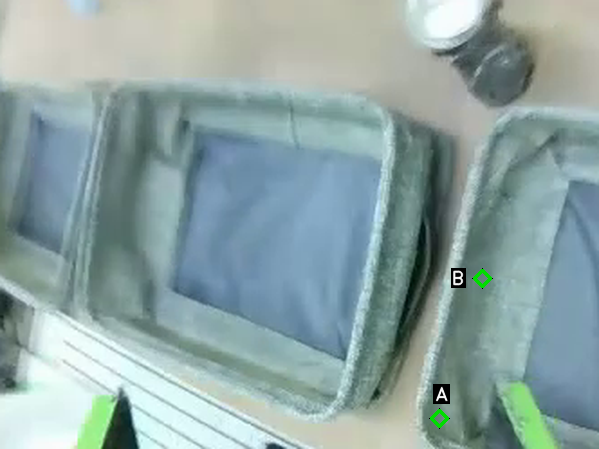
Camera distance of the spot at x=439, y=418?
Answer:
39.5 cm
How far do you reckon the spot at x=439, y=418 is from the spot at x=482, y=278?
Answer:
10.0 cm
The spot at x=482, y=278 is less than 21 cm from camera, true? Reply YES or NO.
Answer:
NO
